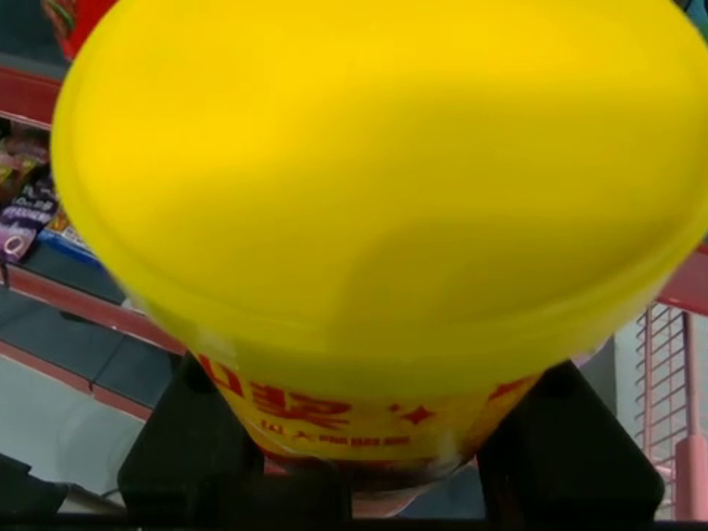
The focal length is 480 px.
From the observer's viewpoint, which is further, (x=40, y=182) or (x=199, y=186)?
(x=40, y=182)

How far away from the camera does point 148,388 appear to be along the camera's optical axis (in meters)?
1.056

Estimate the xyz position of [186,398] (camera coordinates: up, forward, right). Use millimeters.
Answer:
(-24, 83, -30)

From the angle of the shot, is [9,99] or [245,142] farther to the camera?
[9,99]

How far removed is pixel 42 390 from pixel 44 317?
177 millimetres

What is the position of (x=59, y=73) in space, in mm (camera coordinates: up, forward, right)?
(145, 346, -221)

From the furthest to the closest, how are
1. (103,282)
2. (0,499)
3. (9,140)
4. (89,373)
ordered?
(89,373), (9,140), (103,282), (0,499)

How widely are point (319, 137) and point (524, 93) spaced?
0.023 meters

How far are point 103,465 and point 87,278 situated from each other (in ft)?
1.888

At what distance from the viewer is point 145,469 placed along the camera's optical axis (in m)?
0.071

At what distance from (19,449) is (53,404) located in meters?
0.117

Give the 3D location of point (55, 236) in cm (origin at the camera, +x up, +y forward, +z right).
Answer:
(4.6, 74.7, -48.6)

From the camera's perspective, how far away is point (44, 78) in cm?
34.4

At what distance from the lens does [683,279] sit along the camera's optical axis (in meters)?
0.282

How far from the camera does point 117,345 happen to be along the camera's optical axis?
110.2 cm

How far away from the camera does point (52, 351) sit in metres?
1.097

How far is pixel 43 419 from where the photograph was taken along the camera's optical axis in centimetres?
110.0

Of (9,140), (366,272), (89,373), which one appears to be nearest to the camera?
(366,272)

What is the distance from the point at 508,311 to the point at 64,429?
4.323 feet

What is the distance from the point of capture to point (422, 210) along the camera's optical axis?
47 mm

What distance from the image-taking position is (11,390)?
112.8 cm
